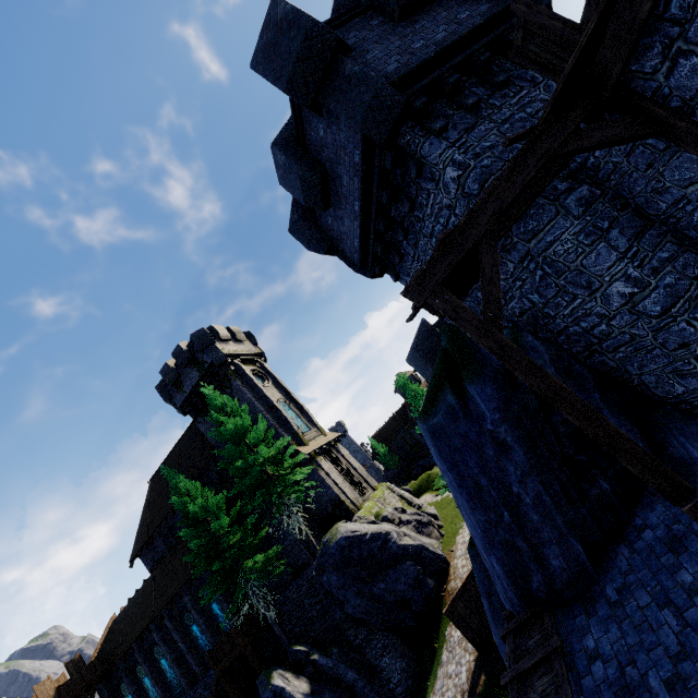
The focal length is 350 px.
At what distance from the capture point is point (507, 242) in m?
6.98

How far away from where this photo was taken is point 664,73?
152 inches

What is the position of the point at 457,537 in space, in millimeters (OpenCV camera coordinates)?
(7059, 12238, 22703)

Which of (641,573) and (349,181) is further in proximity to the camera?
(349,181)

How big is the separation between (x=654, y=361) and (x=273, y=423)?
83.6 ft

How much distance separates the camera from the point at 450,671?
1586 centimetres

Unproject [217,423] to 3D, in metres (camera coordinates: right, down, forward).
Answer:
(-8.77, 4.98, 23.28)

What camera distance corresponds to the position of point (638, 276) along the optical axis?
5.68 metres

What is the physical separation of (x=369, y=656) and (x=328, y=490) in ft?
31.9

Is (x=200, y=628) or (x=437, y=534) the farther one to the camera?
(x=200, y=628)

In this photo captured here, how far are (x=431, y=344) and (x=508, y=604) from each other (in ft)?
24.5

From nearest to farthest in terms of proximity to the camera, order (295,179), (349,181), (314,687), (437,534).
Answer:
(349,181), (295,179), (314,687), (437,534)

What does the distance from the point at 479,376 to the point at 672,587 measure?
3.67m

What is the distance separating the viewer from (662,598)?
4.35 metres

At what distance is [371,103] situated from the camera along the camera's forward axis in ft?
22.4

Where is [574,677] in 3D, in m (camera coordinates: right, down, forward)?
(2.89, 4.23, 4.48)

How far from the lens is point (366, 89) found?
6816 mm

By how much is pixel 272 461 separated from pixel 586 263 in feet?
66.5

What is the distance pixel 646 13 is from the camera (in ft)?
11.0

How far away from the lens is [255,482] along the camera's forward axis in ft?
71.8

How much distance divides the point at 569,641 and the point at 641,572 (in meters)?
1.42

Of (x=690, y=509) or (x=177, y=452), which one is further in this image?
(x=177, y=452)

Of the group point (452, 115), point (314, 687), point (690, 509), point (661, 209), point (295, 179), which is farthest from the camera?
point (314, 687)
